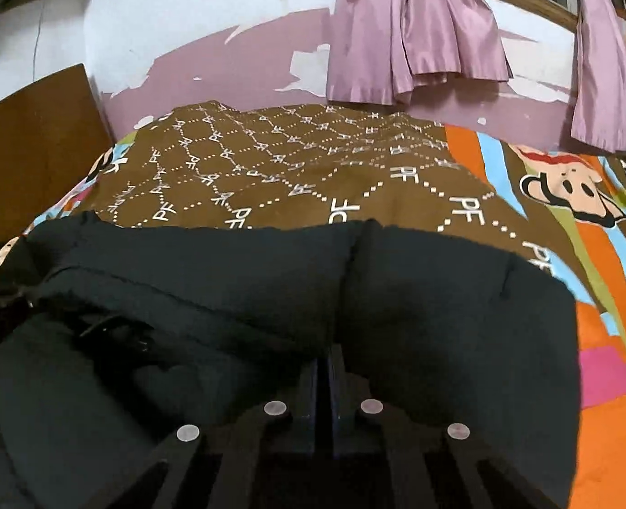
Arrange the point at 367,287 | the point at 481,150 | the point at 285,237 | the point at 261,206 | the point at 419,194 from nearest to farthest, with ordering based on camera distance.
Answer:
1. the point at 367,287
2. the point at 285,237
3. the point at 419,194
4. the point at 261,206
5. the point at 481,150

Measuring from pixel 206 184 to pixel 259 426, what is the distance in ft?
1.14

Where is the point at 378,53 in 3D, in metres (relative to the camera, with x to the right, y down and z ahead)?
(0.155, -0.505, 0.546)

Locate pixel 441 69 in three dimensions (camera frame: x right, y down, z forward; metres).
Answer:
(0.298, -0.453, 0.508)

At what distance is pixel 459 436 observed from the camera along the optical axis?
2.27 inches

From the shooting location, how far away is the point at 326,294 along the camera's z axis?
138 millimetres

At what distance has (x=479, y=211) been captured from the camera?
0.631 ft

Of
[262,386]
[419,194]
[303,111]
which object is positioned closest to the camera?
[262,386]

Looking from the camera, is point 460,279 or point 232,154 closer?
point 460,279

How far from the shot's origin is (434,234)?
5.93 inches

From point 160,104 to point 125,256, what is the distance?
3.127 feet

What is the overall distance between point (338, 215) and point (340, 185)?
46mm

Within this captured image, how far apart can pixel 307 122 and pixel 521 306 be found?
59.2cm

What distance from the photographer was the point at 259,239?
16.0cm

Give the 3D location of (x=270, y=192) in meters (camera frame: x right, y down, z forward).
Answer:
(-0.047, -0.068, 0.297)

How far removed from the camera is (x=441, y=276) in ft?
0.42

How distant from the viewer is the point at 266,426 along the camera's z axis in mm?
66

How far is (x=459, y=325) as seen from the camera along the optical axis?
0.11 m

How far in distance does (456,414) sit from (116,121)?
1343mm

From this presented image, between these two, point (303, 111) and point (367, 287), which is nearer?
point (367, 287)

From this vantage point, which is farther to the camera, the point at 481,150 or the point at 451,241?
the point at 481,150

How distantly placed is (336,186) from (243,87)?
2.328 feet

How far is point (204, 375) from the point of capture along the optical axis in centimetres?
11.9
